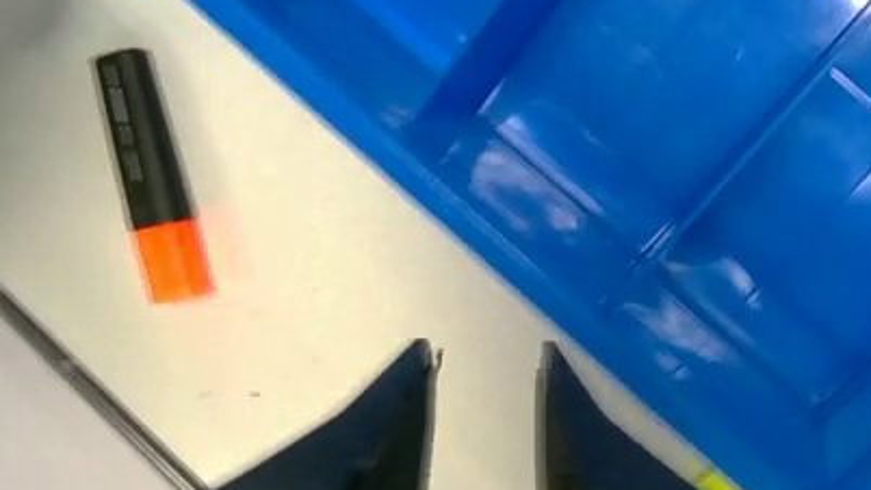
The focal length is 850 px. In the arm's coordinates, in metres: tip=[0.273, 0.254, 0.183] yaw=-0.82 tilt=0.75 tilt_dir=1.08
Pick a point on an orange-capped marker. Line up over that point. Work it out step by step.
Orange-capped marker: pixel (161, 217)
Going straight down, the gripper lands at: (635, 232)
Error right in the image ≈ -0.195 m
Error up in the image ≈ -0.003 m
Image right, in the arm's axes = (cos(yaw), sin(yaw)) = (cos(-0.82), sin(-0.82)) = (0.682, -0.731)
Image up, in the arm's axes = (-sin(yaw), cos(yaw)) = (0.731, 0.682)
Move = error right × image right + error up × image up = -0.195 × (0.682, -0.731) + (-0.003) × (0.731, 0.682) = (-0.135, 0.140) m
Goal = tip + move = (0.273, 0.254) + (-0.135, 0.140) = (0.138, 0.394) m
Distance to move = √((-0.135)² + 0.140²) = 0.194 m
Lined up to begin with (within 0.02 m)? 0.194 ≥ 0.02, so no
